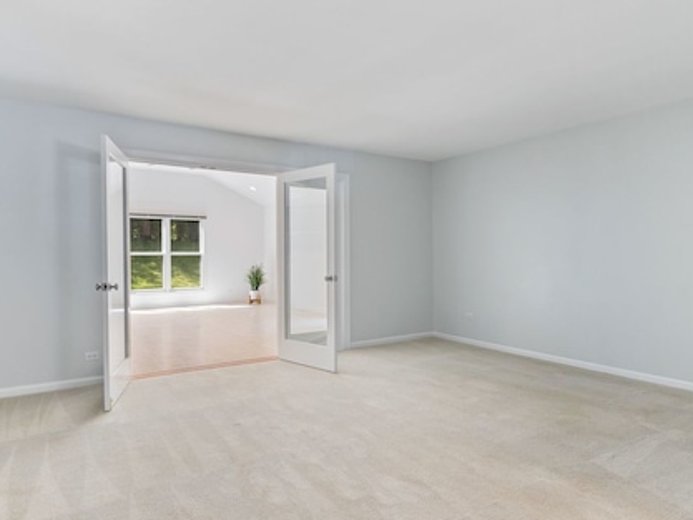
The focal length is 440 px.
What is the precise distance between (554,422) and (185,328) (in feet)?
18.9

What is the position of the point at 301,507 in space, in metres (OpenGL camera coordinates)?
(-0.23, -1.19, -2.10)

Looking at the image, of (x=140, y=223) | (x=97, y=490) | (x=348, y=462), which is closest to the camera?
(x=97, y=490)

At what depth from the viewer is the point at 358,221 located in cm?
581

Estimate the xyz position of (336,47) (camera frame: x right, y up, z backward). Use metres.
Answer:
(-0.08, 1.38, -2.88)

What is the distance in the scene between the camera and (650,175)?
442 centimetres

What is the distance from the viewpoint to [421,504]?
2.18 m

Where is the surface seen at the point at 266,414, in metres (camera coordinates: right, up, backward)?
(-0.62, -1.18, -3.32)

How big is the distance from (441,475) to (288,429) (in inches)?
42.8

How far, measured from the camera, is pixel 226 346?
18.9 ft

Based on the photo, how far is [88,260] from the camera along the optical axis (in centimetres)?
394

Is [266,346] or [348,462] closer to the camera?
[348,462]

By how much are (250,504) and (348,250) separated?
385 centimetres

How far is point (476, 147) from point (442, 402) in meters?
3.42

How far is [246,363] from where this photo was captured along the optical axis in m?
4.84

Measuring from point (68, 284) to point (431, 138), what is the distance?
4138 mm

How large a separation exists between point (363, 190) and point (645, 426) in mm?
3812

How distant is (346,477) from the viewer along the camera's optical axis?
2.41 metres

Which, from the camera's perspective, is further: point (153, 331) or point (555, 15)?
point (153, 331)

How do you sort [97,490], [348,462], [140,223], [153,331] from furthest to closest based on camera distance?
[140,223] → [153,331] → [348,462] → [97,490]

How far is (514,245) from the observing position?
18.3 feet

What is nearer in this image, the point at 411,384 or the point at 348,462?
the point at 348,462

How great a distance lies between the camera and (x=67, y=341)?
383 cm
